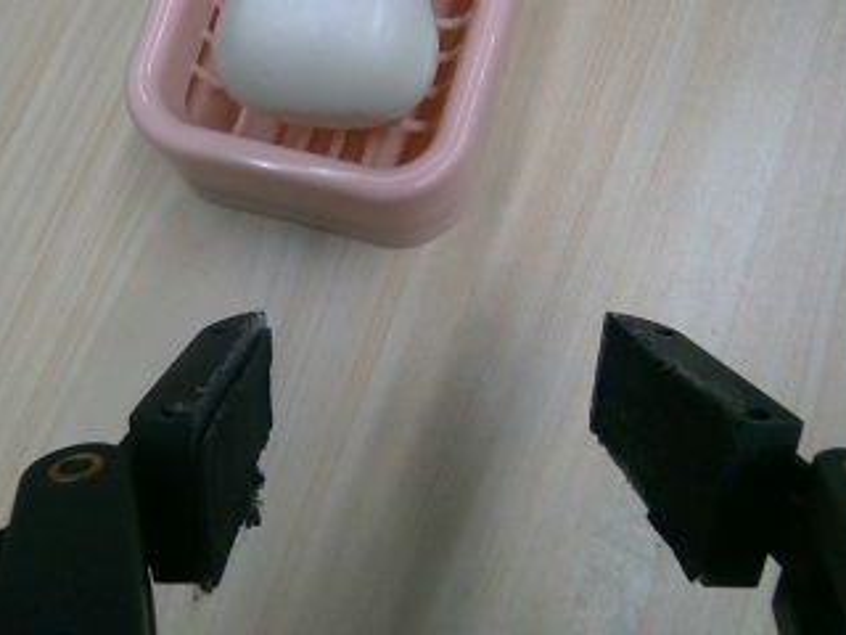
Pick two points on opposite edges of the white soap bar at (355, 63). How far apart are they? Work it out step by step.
Real span ≈ 4.8 cm
Edge pixels: (215, 63), (434, 63)
Span in the image = 434 - 215 = 219 px
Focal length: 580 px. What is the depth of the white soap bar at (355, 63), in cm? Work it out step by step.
Depth = focal length * real span / span in the image = 580 * 4.8 / 219 = 12.7 cm
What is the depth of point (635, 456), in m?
0.088
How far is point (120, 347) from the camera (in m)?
0.160
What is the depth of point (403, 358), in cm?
15.3
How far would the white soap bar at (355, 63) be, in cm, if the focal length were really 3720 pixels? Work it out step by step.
Depth = focal length * real span / span in the image = 3720 * 4.8 / 219 = 81.5 cm
